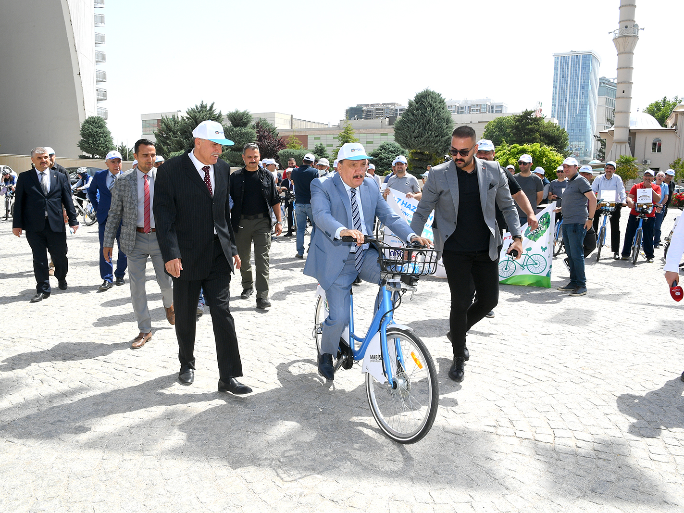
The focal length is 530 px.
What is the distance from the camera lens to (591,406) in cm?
434

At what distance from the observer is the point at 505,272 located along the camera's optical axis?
30.7 feet

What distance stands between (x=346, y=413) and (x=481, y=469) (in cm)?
118

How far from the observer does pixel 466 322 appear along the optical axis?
5159mm

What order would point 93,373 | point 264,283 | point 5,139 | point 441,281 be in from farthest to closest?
point 5,139, point 441,281, point 264,283, point 93,373

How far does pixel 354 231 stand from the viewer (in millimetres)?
3552

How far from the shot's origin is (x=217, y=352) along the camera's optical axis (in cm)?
446

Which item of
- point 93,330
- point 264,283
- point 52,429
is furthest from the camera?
point 264,283

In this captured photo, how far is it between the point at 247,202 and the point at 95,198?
359 centimetres

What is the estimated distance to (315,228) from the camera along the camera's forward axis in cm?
438

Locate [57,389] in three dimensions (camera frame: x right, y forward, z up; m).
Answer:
(-2.46, 4.65, -1.15)

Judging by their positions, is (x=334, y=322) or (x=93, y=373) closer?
(x=334, y=322)

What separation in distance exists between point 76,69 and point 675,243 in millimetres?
83236

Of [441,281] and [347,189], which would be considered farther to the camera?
[441,281]

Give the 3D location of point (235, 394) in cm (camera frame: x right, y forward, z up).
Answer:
(-90, 453, -117)

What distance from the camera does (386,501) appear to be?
118 inches

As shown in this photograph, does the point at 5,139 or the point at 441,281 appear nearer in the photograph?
the point at 441,281

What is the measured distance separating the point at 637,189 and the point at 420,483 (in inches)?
462

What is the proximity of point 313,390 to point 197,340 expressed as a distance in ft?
6.59

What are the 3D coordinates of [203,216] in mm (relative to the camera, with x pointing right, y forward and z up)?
(-1150, 4423, 330)

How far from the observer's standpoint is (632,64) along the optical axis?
73363 mm

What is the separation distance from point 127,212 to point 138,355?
1.58m

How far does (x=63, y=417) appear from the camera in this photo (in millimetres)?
4095
